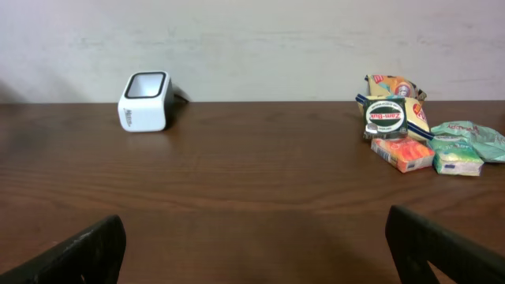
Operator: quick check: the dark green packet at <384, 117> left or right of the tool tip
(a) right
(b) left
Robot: a
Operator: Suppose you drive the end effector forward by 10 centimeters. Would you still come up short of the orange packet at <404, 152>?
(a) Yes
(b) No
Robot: a
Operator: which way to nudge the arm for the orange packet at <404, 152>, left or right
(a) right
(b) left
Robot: a
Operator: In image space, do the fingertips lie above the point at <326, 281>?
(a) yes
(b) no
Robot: a
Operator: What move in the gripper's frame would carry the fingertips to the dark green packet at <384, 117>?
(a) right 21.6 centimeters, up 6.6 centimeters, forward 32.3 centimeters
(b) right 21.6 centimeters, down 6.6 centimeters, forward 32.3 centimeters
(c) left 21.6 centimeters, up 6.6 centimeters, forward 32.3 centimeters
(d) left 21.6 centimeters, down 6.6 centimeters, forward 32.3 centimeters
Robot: b
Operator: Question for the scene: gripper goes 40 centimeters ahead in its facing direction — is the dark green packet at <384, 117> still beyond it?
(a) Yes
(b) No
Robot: b
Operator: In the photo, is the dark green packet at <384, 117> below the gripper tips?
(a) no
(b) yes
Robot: a
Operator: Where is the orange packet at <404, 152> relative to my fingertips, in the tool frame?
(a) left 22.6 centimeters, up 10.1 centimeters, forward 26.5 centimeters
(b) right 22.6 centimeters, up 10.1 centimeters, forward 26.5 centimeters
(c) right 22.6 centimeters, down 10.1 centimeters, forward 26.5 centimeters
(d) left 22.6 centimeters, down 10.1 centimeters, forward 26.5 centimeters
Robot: c
